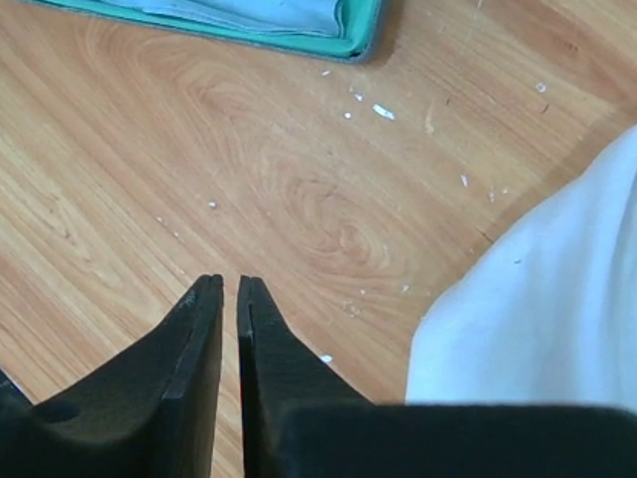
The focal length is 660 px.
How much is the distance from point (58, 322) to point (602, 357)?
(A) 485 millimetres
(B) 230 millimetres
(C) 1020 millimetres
B
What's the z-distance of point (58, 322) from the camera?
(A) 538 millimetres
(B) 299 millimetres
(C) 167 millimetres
B
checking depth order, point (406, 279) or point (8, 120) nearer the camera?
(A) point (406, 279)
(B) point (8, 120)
A
